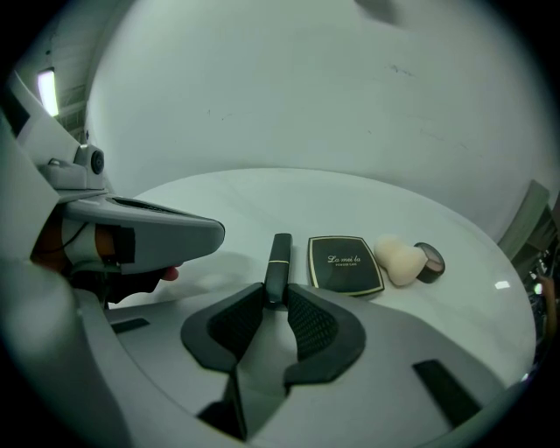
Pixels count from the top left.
How far from the camera would you say the beige makeup sponge at (398,260) is?
~3.7 inches
closest to cam between the black lipstick tube at (278,262) and the spot at pixel (246,104)?
the black lipstick tube at (278,262)
What's the depth to the black square compact at (344,263)?
~4.3 inches
From the camera's point of view, is the spot at pixel (290,98) or the spot at pixel (187,285) farther away?
the spot at pixel (290,98)
